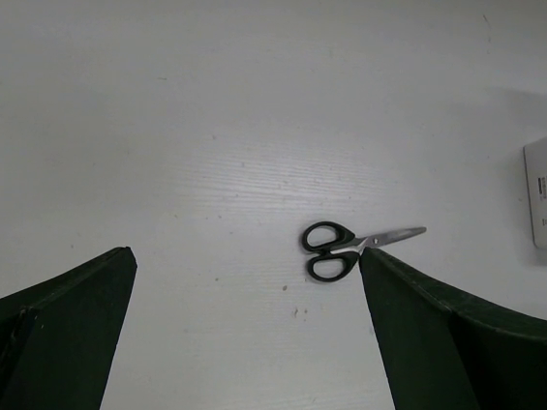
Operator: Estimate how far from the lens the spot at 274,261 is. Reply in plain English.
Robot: That's 391 mm.
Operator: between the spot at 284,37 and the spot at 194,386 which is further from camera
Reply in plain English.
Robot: the spot at 284,37
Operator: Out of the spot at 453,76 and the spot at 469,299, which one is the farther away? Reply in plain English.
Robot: It's the spot at 453,76.
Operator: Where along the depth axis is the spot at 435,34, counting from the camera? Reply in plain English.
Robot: 514 mm from the camera.
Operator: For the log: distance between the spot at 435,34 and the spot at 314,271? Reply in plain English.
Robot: Somewhere around 363 mm.
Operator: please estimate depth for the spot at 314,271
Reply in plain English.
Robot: Roughly 401 mm.
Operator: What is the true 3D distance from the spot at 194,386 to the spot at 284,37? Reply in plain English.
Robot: Around 390 mm, point to point.
